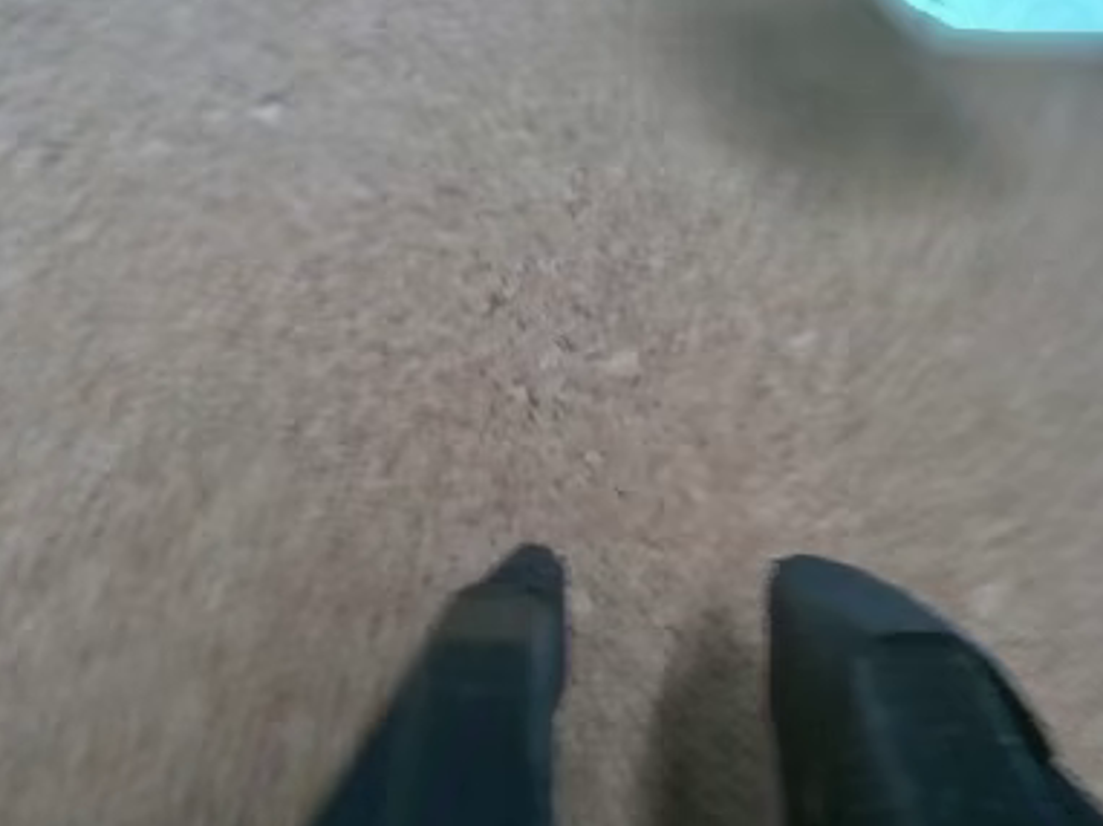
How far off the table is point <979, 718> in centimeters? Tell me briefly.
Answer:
It's 2.9 cm up.
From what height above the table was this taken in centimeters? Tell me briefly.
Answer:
It's 9.0 cm up.
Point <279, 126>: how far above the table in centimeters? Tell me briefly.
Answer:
It's 0.0 cm up.
